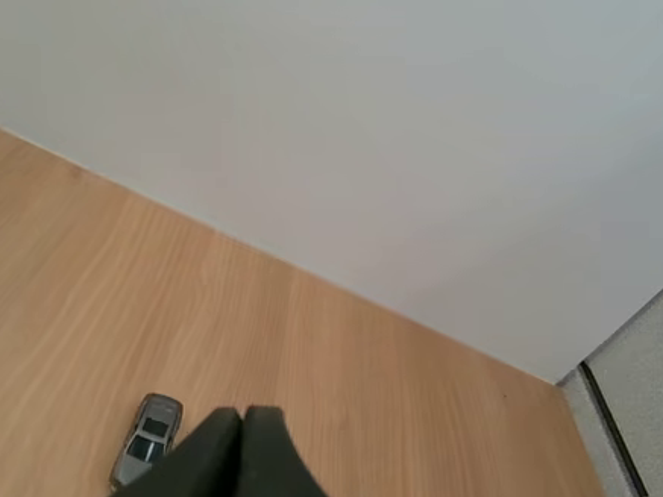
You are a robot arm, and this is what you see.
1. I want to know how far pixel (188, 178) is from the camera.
0.520 m
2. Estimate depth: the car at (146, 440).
0.327 m
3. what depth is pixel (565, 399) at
0.648 m
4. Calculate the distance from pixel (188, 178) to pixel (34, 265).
0.160 m
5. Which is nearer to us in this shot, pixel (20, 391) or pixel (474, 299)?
pixel (20, 391)
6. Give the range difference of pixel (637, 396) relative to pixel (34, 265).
0.170 m
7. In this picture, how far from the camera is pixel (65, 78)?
0.472 m
